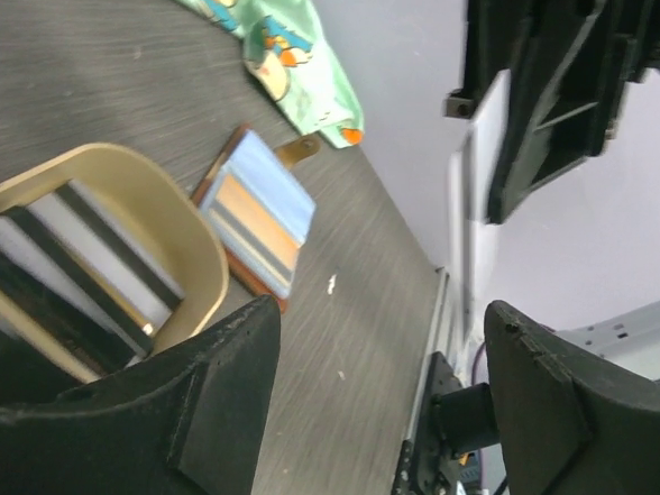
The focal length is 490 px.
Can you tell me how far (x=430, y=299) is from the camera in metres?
0.667

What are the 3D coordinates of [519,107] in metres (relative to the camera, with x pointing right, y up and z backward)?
(0.064, 0.047, -0.157)

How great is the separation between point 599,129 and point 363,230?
39.2 cm

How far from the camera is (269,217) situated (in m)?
0.406

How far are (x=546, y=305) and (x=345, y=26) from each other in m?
0.521

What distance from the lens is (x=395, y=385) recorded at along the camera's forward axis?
0.483 metres

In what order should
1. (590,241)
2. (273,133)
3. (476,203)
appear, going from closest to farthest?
(476,203) → (273,133) → (590,241)

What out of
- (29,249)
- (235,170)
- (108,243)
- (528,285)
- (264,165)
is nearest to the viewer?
(29,249)

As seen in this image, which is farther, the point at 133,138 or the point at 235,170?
the point at 235,170

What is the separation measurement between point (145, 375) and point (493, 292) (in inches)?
29.24

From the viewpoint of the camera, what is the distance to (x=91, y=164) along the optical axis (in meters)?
0.259

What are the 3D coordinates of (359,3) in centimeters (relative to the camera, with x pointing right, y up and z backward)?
(4.0, 32.2, -63.9)

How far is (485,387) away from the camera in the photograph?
48.8 cm

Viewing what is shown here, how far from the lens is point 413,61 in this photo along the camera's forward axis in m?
0.648

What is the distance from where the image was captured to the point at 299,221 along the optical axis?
0.440 metres

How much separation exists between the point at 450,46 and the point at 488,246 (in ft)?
1.779

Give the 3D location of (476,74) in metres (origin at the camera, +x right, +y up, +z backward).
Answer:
(0.067, 0.079, -0.214)

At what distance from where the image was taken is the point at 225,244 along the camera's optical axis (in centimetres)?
34.9

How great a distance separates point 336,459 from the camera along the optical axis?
0.361 m

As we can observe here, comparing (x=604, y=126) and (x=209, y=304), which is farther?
(x=209, y=304)

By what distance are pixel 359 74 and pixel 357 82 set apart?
0.43 inches

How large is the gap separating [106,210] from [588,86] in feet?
0.807
